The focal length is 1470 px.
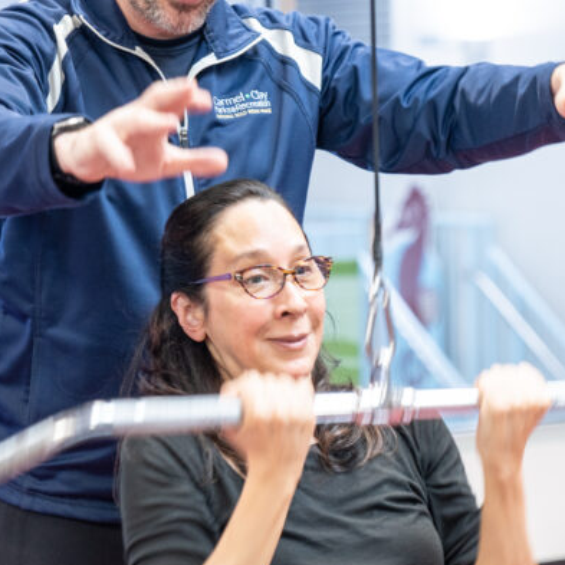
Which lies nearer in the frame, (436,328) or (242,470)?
(242,470)

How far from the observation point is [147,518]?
69.1 inches

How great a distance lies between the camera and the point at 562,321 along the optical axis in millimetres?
5423

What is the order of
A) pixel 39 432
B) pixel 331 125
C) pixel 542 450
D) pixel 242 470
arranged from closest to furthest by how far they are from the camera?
pixel 39 432 → pixel 242 470 → pixel 331 125 → pixel 542 450

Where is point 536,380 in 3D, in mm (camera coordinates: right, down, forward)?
(289, 111, 1666)

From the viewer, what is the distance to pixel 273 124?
2.10 m

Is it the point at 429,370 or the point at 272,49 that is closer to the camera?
the point at 272,49

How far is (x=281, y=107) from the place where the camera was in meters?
2.10

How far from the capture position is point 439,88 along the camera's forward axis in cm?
208

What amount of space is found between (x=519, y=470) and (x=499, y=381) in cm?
17

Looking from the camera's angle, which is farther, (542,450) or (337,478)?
(542,450)

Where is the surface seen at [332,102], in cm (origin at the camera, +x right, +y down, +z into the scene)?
(7, -27, 219)

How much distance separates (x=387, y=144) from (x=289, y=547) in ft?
2.16

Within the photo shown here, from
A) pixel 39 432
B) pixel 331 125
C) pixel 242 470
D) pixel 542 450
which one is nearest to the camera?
pixel 39 432

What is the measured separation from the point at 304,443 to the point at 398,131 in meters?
0.73

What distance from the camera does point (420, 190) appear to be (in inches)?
200

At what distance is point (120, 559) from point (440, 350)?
130 inches

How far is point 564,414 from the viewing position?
5.17 metres

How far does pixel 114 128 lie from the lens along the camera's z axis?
1.42 metres

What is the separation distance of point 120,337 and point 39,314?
0.38 ft

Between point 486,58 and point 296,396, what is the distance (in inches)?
159

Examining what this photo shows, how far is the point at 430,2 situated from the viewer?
16.9 ft

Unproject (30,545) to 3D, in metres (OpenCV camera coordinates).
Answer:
(-0.34, 0.35, 1.96)
